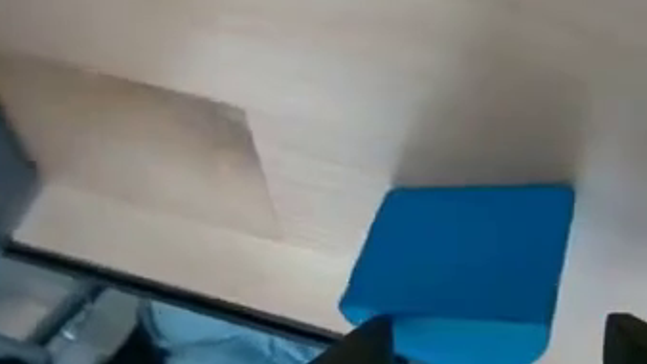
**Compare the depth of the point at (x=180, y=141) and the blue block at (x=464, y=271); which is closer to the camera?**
The blue block at (x=464, y=271).

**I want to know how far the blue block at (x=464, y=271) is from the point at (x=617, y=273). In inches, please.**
Approximately 1.6 in.

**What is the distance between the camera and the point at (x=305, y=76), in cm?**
Approximately 11.0 cm.

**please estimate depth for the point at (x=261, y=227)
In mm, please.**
Approximately 157 mm.

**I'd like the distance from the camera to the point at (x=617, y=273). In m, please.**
Approximately 0.118 m.

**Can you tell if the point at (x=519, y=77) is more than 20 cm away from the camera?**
No.

